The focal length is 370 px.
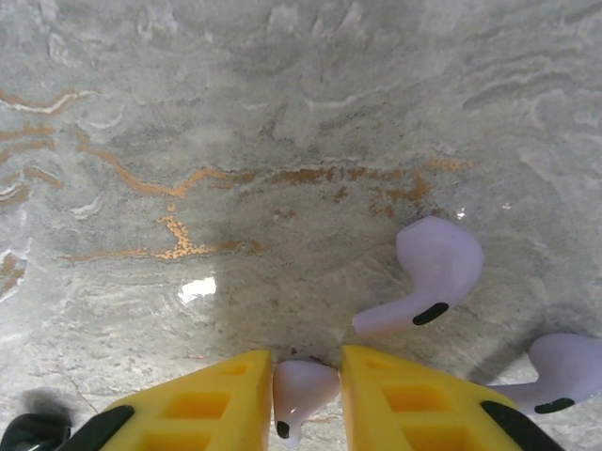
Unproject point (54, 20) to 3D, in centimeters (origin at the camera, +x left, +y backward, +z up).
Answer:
(4.5, -6.6, 3.7)

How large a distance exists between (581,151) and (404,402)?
0.058 meters

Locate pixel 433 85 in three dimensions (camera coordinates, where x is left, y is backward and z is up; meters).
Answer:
(-0.023, -0.065, 0.025)

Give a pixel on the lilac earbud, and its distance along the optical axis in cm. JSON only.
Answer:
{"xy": [437, 268], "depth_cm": 6.9}

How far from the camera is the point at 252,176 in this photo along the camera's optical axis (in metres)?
0.075

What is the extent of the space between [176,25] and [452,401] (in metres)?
0.082

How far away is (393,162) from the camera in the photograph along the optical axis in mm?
71

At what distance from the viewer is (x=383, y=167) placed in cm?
7.2

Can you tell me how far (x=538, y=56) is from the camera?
0.201ft

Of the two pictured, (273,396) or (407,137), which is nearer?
(407,137)

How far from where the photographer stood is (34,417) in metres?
0.108

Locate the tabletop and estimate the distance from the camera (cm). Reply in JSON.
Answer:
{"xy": [189, 141], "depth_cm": 7.3}

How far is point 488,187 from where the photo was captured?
7.1cm

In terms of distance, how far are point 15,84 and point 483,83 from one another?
88 millimetres

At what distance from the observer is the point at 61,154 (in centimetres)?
7.6

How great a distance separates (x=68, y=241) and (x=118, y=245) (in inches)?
0.48

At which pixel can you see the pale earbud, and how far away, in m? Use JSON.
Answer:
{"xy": [303, 387], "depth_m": 0.088}

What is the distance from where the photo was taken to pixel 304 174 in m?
0.074
